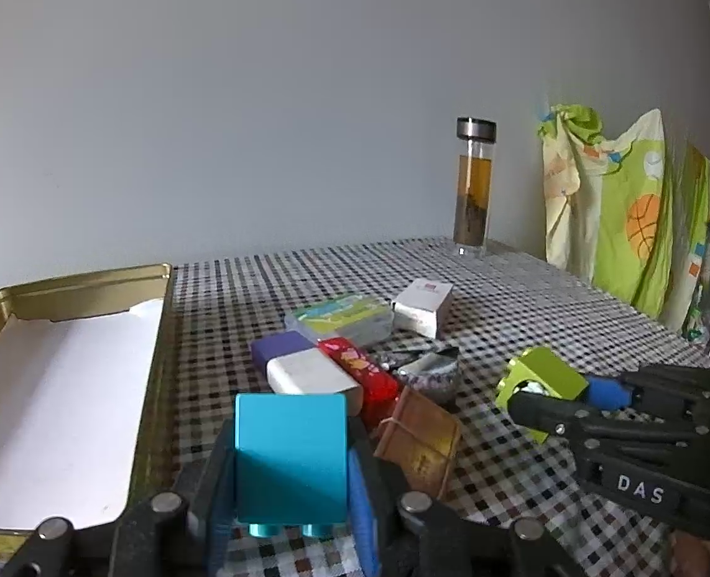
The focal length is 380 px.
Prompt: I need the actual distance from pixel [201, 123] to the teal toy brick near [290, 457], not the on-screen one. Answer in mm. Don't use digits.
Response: four hundred eighty-two millimetres

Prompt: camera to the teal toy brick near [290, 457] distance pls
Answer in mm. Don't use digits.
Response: ninety-three millimetres

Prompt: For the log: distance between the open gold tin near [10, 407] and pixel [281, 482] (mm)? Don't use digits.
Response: two hundred thirty-seven millimetres

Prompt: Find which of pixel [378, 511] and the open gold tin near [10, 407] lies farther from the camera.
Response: the open gold tin near [10, 407]

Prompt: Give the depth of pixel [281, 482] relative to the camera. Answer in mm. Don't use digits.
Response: ninety millimetres

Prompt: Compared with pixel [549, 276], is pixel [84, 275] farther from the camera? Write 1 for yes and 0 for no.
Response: 0

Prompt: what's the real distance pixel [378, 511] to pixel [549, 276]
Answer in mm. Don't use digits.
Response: five hundred forty-eight millimetres

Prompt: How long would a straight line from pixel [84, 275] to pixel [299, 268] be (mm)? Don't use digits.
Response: two hundred sixty-two millimetres

